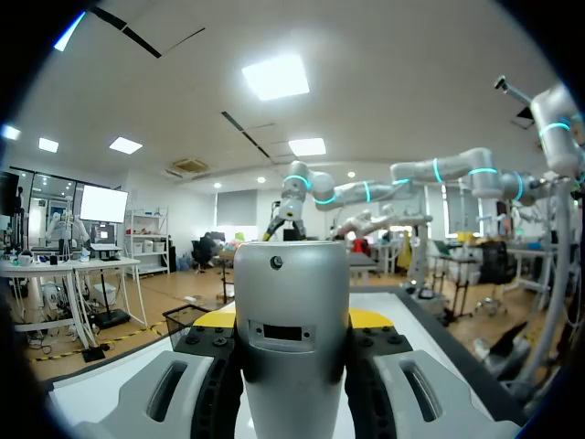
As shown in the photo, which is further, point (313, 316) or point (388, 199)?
point (388, 199)

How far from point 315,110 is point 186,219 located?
4600 millimetres

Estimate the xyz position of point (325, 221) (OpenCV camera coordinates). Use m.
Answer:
(0.765, -0.116, 5.097)

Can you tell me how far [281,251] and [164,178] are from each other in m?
5.708

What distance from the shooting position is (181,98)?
5.494ft

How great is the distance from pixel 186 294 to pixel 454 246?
5.744 meters

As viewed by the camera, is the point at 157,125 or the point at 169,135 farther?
the point at 169,135

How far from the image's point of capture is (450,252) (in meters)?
1.827

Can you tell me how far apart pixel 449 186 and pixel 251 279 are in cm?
580.3

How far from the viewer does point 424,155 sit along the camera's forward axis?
10.625 feet

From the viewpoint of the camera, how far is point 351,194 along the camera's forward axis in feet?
2.666

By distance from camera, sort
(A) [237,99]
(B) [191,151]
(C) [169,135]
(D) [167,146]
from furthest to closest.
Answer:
(B) [191,151], (D) [167,146], (C) [169,135], (A) [237,99]

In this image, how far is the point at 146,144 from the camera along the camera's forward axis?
2.489 metres

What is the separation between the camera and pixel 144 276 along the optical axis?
333.3 centimetres

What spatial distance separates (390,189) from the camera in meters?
0.768

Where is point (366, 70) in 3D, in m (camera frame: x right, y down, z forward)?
(0.730, -1.619, 1.436)

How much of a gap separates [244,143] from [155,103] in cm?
176.8

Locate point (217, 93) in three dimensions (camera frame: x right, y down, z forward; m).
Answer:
(-0.947, -1.572, 1.761)

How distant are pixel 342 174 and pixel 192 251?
4550mm

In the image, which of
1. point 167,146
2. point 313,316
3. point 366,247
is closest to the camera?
point 313,316

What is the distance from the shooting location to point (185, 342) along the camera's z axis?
0.201ft

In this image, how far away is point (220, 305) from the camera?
250.6 centimetres

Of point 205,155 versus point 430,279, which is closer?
point 430,279
